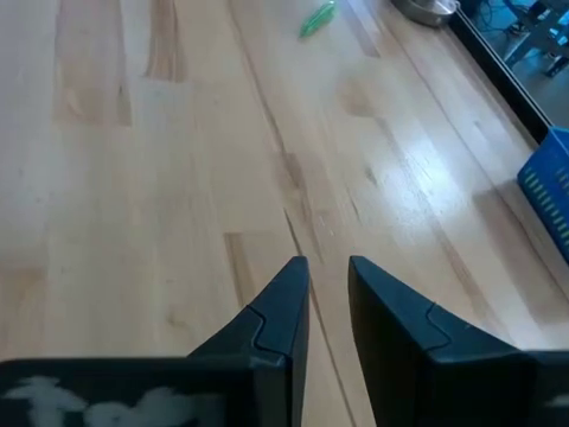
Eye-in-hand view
(1) Say which is nearer to the lens: pixel <77, 172> or pixel <266, 295>.
Solution: Pixel <266, 295>
(2) What distance is pixel <373, 68> from the camera at? Answer in mm.
Solution: 401 millimeters
(3) camera to pixel <23, 249> longer than camera to pixel <496, 247>? Reply YES or NO.
Solution: NO
(4) If you measured straight from pixel <496, 247> to pixel <77, 172> with a ruler, what would you get? Answer in mm.
Solution: 312 millimeters
(5) Is it the case that pixel <378, 110> is closer to the camera than pixel <181, 193>? Reply YES or NO.
Solution: NO
